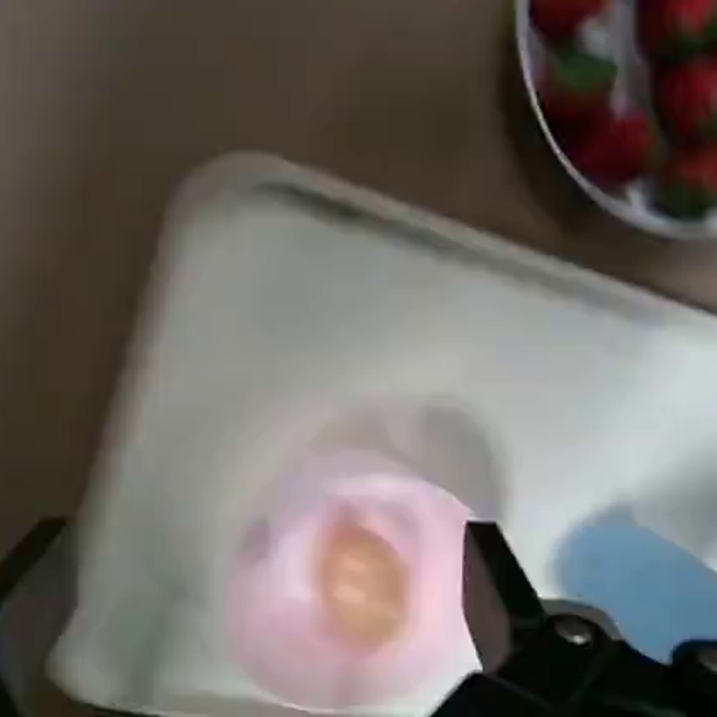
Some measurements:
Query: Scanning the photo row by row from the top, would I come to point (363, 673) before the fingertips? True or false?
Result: false
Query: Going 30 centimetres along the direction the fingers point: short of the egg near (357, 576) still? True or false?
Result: false
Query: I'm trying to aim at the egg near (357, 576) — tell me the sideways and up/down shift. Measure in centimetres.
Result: 2.9 centimetres right, then 9.0 centimetres down
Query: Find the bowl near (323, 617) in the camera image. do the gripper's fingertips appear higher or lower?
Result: higher
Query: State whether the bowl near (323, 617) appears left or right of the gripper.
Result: right
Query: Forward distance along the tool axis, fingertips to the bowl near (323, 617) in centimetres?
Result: approximately 14.1 centimetres
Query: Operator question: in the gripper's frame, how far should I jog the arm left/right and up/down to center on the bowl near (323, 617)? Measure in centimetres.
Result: 1.3 centimetres right, then 10.9 centimetres down
